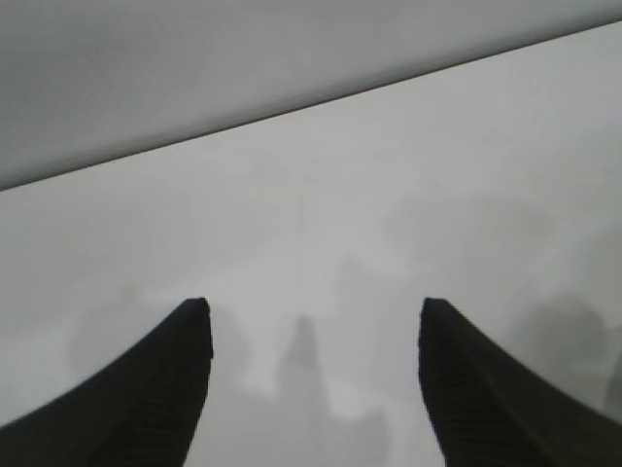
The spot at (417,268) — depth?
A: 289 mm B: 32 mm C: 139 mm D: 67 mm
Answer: A
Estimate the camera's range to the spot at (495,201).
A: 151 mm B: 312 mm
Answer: B
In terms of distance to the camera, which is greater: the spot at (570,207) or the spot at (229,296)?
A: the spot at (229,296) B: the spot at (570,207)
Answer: B
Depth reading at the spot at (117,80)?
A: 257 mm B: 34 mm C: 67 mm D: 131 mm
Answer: A
